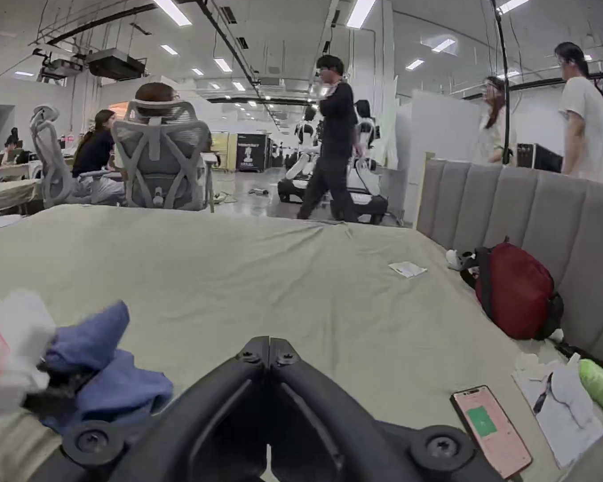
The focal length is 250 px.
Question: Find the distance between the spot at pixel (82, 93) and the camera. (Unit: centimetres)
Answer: 448.3 centimetres

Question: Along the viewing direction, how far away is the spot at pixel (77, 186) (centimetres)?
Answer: 130.1 centimetres

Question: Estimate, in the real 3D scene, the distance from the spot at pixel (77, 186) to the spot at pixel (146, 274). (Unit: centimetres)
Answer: 154.1 centimetres

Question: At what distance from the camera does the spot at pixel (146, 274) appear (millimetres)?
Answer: 516 millimetres

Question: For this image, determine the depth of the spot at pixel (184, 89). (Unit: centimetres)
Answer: 623.2 centimetres

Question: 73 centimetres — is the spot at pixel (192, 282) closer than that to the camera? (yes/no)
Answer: yes

